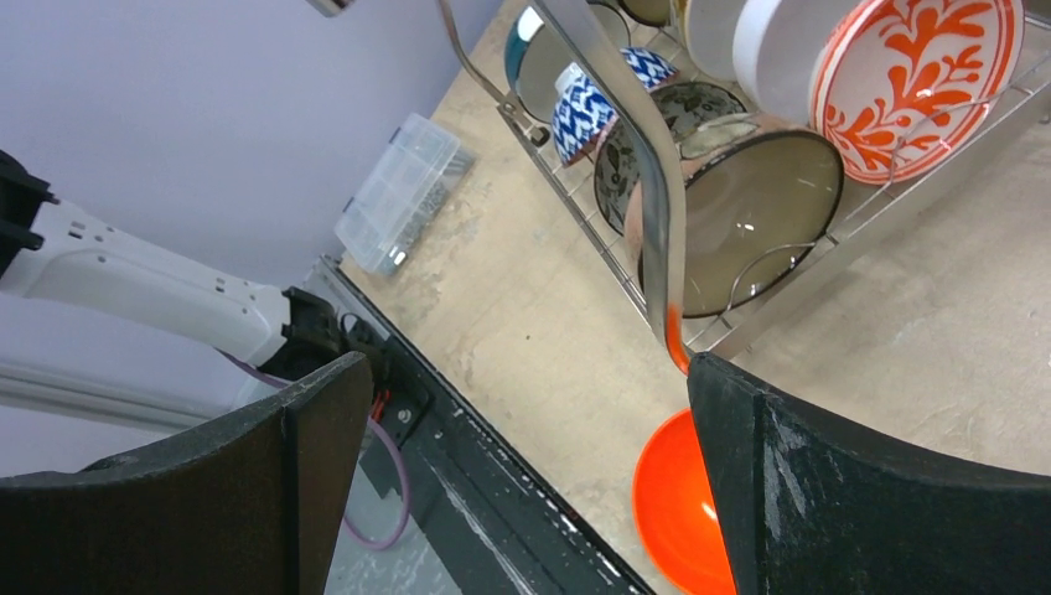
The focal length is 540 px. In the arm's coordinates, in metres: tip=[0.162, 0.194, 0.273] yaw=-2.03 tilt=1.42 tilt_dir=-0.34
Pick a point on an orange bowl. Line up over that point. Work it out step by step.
Orange bowl: at (673, 502)
Where the gripper would land: (795, 485)
Offset right in the image ≈ -0.066 m
Offset up in the image ≈ -0.008 m
Image right, in the arm's axes = (cos(yaw), sin(yaw)) = (cos(-2.03), sin(-2.03)) = (-0.443, -0.896)
Image up, in the arm's axes = (-sin(yaw), cos(yaw)) = (0.896, -0.443)
Move = offset right * image right + offset up * image up = -0.066 * (-0.443, -0.896) + (-0.008) * (0.896, -0.443) = (0.022, 0.063) m
New position = tip + move = (0.162, 0.194) + (0.022, 0.063) = (0.184, 0.257) m
Length of the move = sqrt(0.022^2 + 0.063^2) = 0.067 m
Already lined up (within 0.02 m)? 0.067 >= 0.02, so no
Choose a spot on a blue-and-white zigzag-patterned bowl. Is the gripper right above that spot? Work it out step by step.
Blue-and-white zigzag-patterned bowl: at (581, 117)
Where the gripper would land: (795, 485)
Offset right in the image ≈ -0.062 m
Offset up in the image ≈ 0.248 m
Image right, in the arm's axes = (cos(yaw), sin(yaw)) = (cos(-2.03), sin(-2.03)) = (-0.443, -0.896)
Image up, in the arm's axes = (-sin(yaw), cos(yaw)) = (0.896, -0.443)
Move = offset right * image right + offset up * image up = -0.062 * (-0.443, -0.896) + 0.248 * (0.896, -0.443) = (0.250, -0.054) m
New position = tip + move = (0.162, 0.194) + (0.250, -0.054) = (0.412, 0.140) m
Length of the move = sqrt(0.250^2 + (-0.054)^2) = 0.256 m
Lined up (within 0.02 m)? 0.256 >= 0.02, so no
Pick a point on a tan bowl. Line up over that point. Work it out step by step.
Tan bowl: at (760, 164)
Where the gripper would land: (795, 485)
Offset right in the image ≈ 0.045 m (measured parallel to the ground, though from here the point appears left of the landing spot)
Offset up in the image ≈ 0.156 m
Image right, in the arm's axes = (cos(yaw), sin(yaw)) = (cos(-2.03), sin(-2.03)) = (-0.443, -0.896)
Image up, in the arm's axes = (-sin(yaw), cos(yaw)) = (0.896, -0.443)
Move = offset right * image right + offset up * image up = 0.045 * (-0.443, -0.896) + 0.156 * (0.896, -0.443) = (0.120, -0.109) m
New position = tip + move = (0.162, 0.194) + (0.120, -0.109) = (0.282, 0.085) m
Length of the move = sqrt(0.120^2 + (-0.109)^2) = 0.162 m
Already lined up (within 0.02 m)? 0.162 >= 0.02, so no
